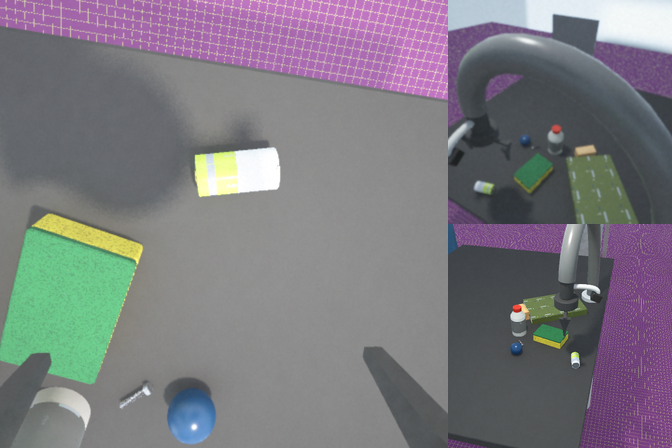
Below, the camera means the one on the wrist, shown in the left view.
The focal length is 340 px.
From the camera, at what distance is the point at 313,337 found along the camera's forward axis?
280 mm

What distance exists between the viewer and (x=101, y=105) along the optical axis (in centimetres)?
20.8

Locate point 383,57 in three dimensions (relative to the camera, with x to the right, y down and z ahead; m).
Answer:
(0.414, -0.434, 0.897)

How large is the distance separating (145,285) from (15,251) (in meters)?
0.096

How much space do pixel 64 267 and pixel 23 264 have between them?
0.082ft

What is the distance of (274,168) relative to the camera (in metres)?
0.203

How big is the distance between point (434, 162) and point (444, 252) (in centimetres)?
7.2

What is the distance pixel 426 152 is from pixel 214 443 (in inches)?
11.93

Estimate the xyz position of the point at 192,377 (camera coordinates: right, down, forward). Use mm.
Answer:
(-28, 131, 287)

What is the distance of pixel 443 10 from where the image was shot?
86.9cm

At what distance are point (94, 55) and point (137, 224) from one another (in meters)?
0.108

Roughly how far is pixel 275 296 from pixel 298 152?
4.36 inches

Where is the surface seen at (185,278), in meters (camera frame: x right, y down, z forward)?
(-0.029, 0.041, 0.254)

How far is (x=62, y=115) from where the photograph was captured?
208 mm

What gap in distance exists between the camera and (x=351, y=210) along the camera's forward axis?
0.799ft

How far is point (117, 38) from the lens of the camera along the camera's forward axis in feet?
2.748

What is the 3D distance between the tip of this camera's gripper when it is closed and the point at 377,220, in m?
0.184

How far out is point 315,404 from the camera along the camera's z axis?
0.307 m

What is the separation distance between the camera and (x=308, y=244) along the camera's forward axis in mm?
251
